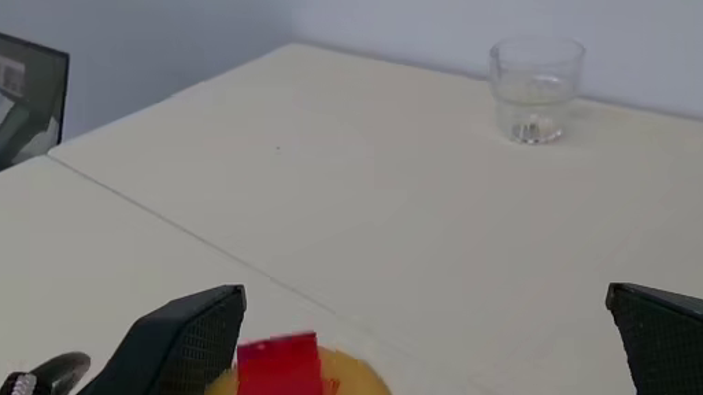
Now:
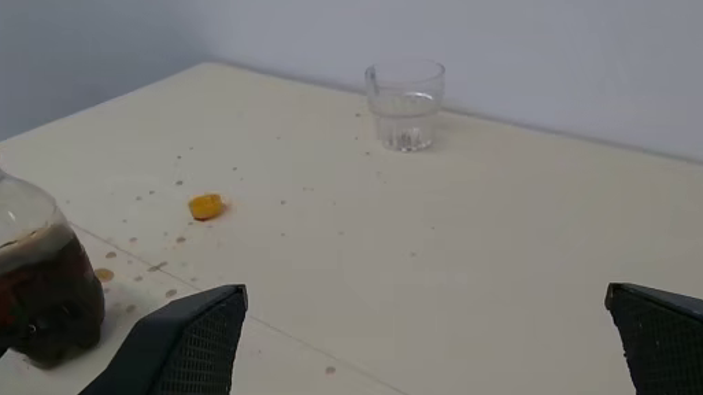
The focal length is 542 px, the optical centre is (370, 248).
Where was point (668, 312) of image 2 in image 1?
on the gripper
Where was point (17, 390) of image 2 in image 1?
out of view
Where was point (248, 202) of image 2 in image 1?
[352, 197]
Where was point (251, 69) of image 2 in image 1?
[338, 51]
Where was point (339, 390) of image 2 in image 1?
out of view
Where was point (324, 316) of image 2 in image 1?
[452, 333]
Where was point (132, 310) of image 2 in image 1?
hidden
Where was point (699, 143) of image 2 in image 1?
out of view
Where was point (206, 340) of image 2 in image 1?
on the gripper
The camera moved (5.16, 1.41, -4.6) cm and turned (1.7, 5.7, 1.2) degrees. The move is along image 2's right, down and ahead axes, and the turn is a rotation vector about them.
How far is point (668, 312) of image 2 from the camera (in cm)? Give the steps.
Same point in image 1: it moves with the camera, so can't triangulate
Estimated depth ≈ 8.3 cm
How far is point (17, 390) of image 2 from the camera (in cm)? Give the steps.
Same point in image 1: out of view, so can't triangulate
Estimated depth ≈ 34.3 cm
